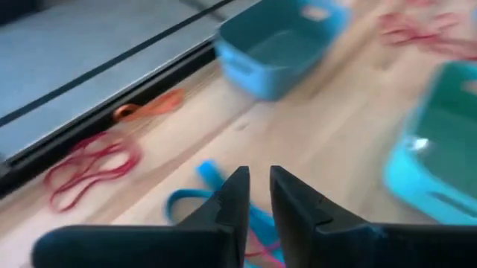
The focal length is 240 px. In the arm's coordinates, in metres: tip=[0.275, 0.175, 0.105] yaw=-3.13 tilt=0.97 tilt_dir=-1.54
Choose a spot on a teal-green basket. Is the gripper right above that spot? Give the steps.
Teal-green basket: pixel (440, 149)
Where the gripper would land: (257, 237)
Gap right in the picture ≈ 0.193 m
Gap up in the picture ≈ 0.085 m
Picture right, in the arm's axes = (cos(yaw), sin(yaw)) = (cos(-3.13), sin(-3.13)) = (-1.000, -0.012)
Picture up, in the arm's axes = (-sin(yaw), cos(yaw)) = (0.012, -1.000)
Move = gap right × picture right + gap up × picture up = 0.193 × (-1.000, -0.012) + 0.085 × (0.012, -1.000) = (-0.192, -0.087) m
New position = tip + move = (0.275, 0.175) + (-0.192, -0.087) = (0.083, 0.088) m
Distance to move = √((-0.192)² + (-0.087)²) = 0.211 m
Lined up (within 0.02 m)? 0.211 ≥ 0.02, so no
